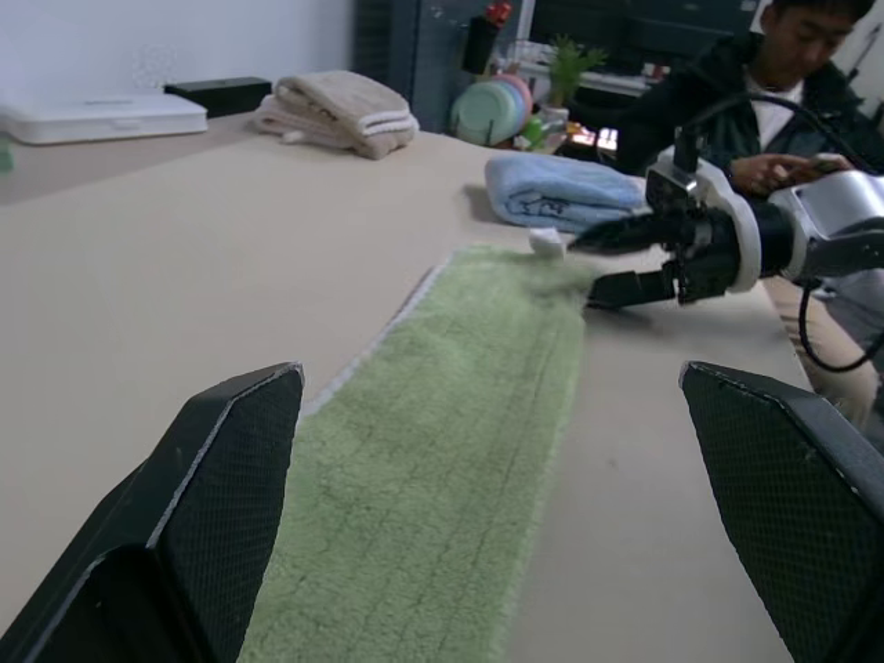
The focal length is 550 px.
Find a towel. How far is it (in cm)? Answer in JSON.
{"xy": [363, 111], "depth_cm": 65.2}
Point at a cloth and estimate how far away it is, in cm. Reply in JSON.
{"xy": [562, 194], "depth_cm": 52.7}
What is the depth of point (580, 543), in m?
0.21
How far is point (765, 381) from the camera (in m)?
0.08
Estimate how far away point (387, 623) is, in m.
0.17
